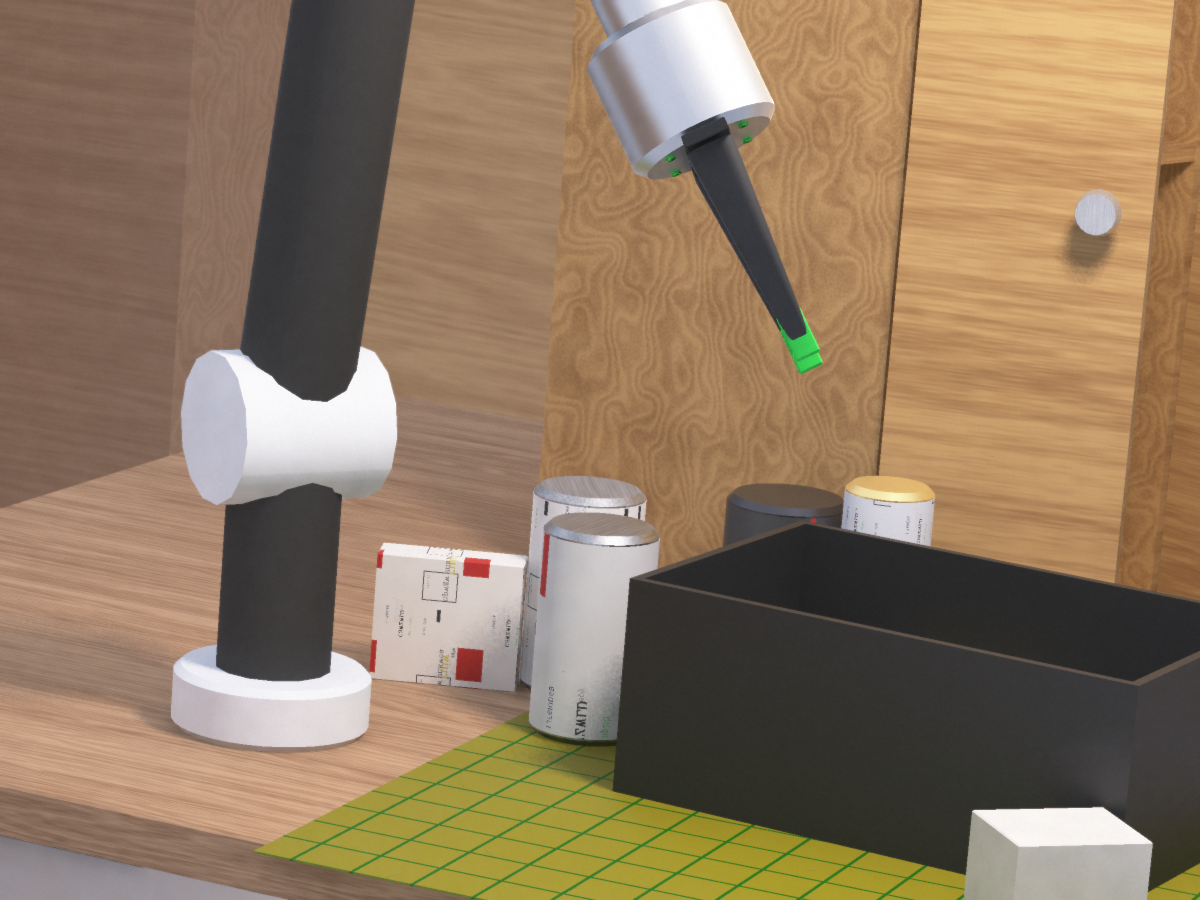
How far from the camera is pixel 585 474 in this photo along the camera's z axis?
299.2 centimetres

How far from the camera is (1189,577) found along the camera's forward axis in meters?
3.052

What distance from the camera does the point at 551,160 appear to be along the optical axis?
5866 millimetres

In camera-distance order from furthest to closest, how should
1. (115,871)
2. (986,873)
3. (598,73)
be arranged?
(115,871)
(986,873)
(598,73)

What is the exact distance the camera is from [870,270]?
9.236 feet

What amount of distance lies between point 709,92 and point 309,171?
17.40 inches

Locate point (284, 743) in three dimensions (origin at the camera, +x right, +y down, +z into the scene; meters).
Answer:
(-0.174, 0.162, 2.578)

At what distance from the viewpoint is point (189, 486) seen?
320.5 centimetres

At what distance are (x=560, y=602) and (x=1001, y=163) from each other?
38.9 centimetres

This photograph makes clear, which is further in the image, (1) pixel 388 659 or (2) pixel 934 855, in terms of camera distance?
(1) pixel 388 659

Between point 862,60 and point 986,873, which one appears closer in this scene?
point 986,873

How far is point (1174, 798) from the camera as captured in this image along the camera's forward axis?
8.062 ft

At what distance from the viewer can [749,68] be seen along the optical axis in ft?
7.010

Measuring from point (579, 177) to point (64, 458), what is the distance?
4.985 feet

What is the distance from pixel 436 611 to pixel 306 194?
32.6cm

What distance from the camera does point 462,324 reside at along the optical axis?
5.983 meters

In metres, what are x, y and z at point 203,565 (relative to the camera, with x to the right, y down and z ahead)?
(-0.253, 0.074, 2.988)
